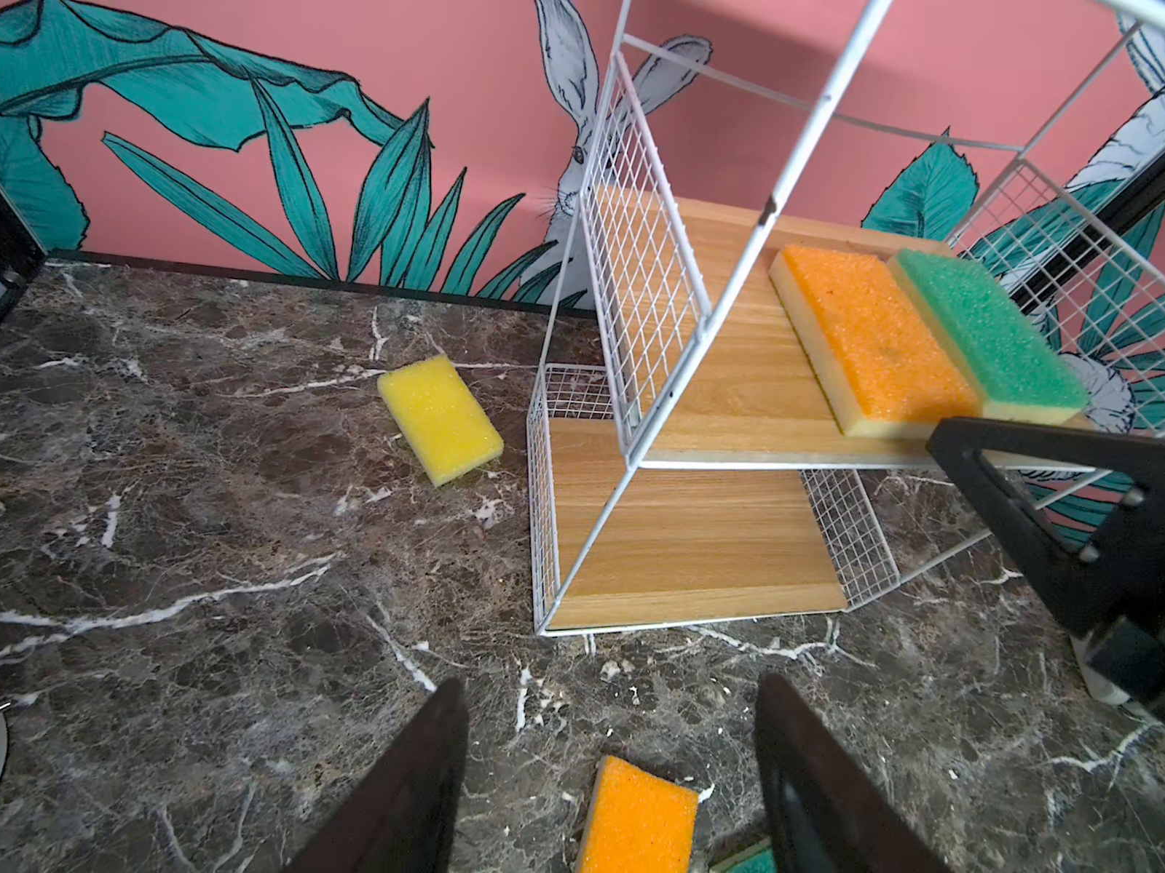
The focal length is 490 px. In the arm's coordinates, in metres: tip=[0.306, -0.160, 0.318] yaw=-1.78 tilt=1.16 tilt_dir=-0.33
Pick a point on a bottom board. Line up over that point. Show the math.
Bottom board: at (688, 551)
Where the gripper would land: (477, 801)
Error right in the image: about 0.160 m
Error up in the image: about 0.178 m
Image right, in the arm's axes = (cos(yaw), sin(yaw)) = (cos(-1.78), sin(-1.78)) = (-0.208, -0.978)
Image up, in the arm's axes = (-sin(yaw), cos(yaw)) = (0.978, -0.208)
Move = error right * image right + error up * image up = 0.160 * (-0.208, -0.978) + 0.178 * (0.978, -0.208) = (0.141, -0.194) m
New position = tip + move = (0.306, -0.160) + (0.141, -0.194) = (0.447, -0.354) m
Length of the move = sqrt(0.141^2 + (-0.194)^2) = 0.240 m
Lined up already (within 0.02 m)? 0.240 >= 0.02, so no
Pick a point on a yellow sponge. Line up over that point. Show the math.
Yellow sponge: at (443, 417)
Where the gripper would land: (477, 801)
Error right in the image: about -0.078 m
Error up in the image: about 0.268 m
Image right, in the arm's axes = (cos(yaw), sin(yaw)) = (cos(-1.78), sin(-1.78)) = (-0.208, -0.978)
Image up, in the arm's axes = (-sin(yaw), cos(yaw)) = (0.978, -0.208)
Move = error right * image right + error up * image up = -0.078 * (-0.208, -0.978) + 0.268 * (0.978, -0.208) = (0.278, 0.021) m
New position = tip + move = (0.306, -0.160) + (0.278, 0.021) = (0.584, -0.139) m
Length of the move = sqrt(0.278^2 + 0.021^2) = 0.279 m
Lined up already (within 0.02 m)? 0.279 >= 0.02, so no
